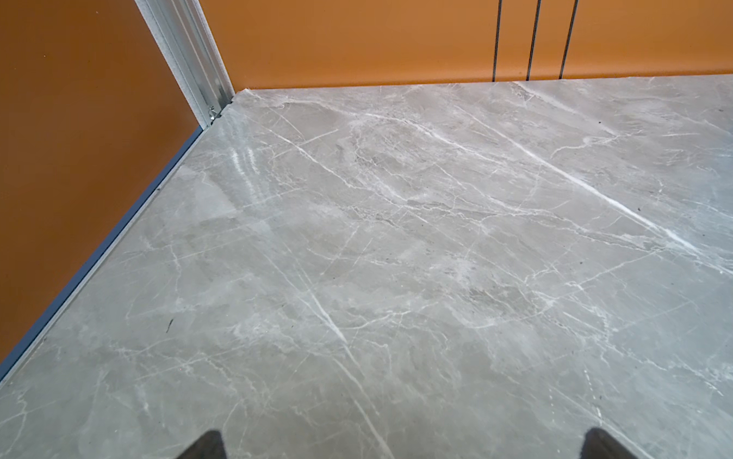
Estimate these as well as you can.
**Question:** In terms of distance to the camera, which is greater: pixel (308, 63) or pixel (333, 157)?
A. pixel (333, 157) B. pixel (308, 63)
**Answer:** B

**Question:** Tell me: pixel (99, 160) or pixel (329, 453), which is nearer the camera?
A. pixel (329, 453) B. pixel (99, 160)
**Answer:** A

**Question:** Which is closer to where the photo was taken from, pixel (489, 123) or pixel (398, 210)?
A. pixel (489, 123) B. pixel (398, 210)
**Answer:** B

